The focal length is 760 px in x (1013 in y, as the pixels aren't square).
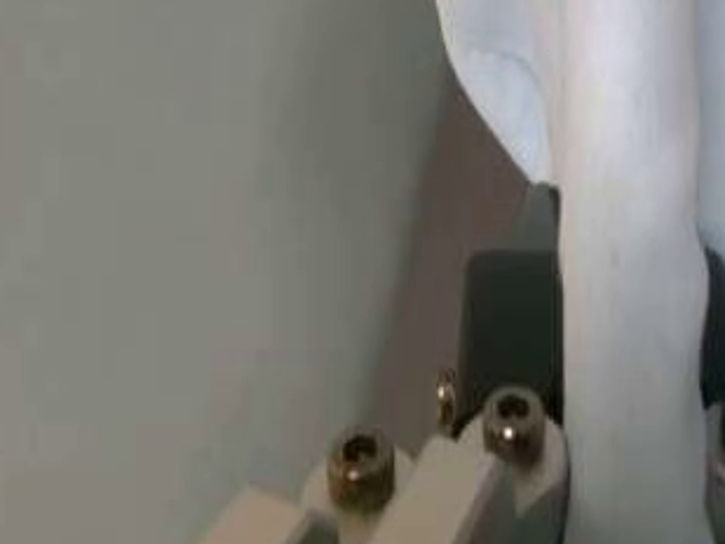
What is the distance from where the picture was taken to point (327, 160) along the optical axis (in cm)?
57.9

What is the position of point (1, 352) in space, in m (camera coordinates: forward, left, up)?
(0.435, 0.183, -0.031)

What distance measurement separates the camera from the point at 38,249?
44.3 cm

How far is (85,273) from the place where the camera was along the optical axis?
1.515 feet

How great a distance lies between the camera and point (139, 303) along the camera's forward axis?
0.484 metres

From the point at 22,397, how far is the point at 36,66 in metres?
0.132

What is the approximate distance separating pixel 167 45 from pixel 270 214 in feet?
0.358

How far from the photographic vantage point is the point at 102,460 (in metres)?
0.475

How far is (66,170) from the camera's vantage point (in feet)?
1.481

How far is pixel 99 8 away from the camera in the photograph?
1.502ft

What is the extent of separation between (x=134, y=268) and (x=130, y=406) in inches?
2.43

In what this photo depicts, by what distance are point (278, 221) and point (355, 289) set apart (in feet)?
0.279

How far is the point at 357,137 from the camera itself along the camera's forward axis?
1.964ft

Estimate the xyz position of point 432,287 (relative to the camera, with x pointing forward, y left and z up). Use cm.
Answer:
(65.6, -6.3, -1.0)

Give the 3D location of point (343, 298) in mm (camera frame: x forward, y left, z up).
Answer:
(599, 12, -15)

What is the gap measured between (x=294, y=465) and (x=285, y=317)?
0.083 metres

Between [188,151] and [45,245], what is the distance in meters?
0.093

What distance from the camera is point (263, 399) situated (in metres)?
0.551
